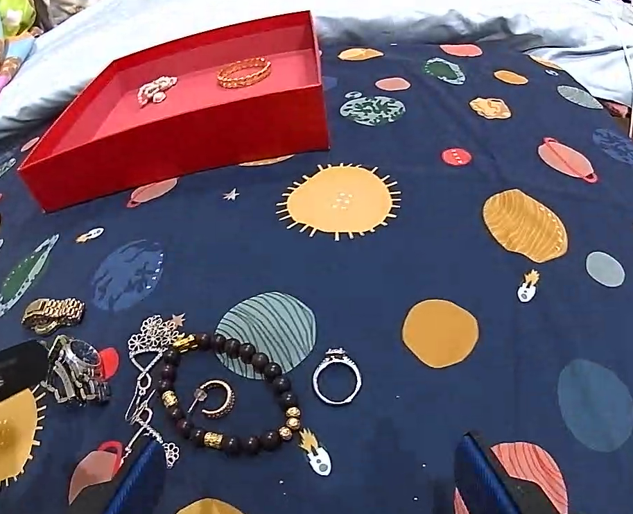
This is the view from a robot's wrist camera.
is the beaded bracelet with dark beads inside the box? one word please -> no
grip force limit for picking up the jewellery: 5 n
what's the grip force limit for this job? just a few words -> 5 n
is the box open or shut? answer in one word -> open
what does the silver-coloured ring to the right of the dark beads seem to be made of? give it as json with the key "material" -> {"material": "metal"}
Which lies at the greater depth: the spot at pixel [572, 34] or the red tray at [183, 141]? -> the spot at pixel [572, 34]
